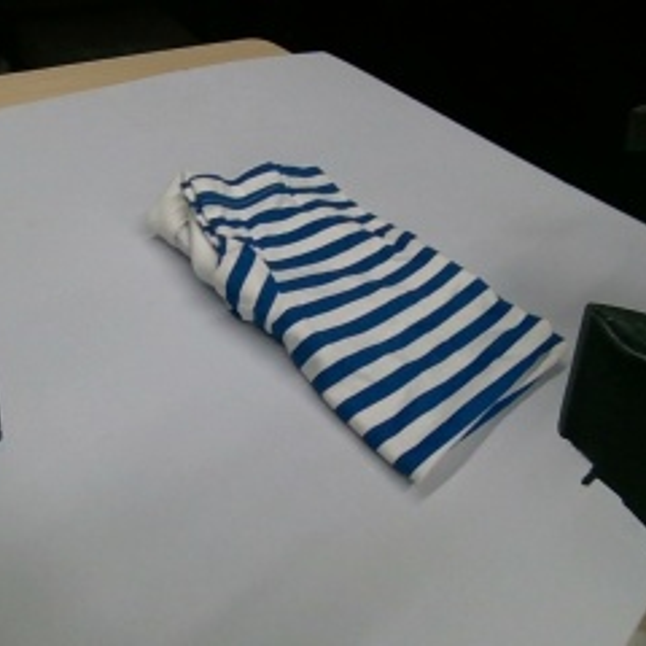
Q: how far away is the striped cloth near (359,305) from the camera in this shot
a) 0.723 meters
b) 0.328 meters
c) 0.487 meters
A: b)
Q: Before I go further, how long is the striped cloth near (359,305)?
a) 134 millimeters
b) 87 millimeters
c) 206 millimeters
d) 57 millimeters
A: c)
